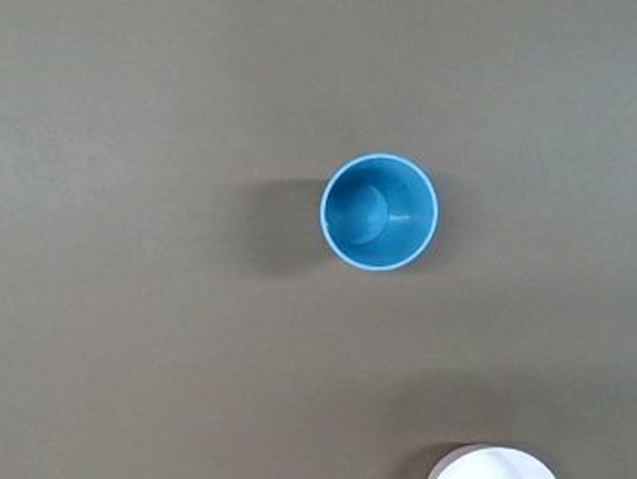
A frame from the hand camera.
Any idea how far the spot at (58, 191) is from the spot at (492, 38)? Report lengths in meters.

Just about 0.386 meters.

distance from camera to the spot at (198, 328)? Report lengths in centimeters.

The depth is 62.0 centimeters.

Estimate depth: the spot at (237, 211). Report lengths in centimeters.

Around 62.0 centimeters.

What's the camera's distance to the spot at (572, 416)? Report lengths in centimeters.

About 65.8 centimeters.

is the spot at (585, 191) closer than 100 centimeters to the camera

Yep.

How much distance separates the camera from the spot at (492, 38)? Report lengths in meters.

I'd say 0.638 meters.

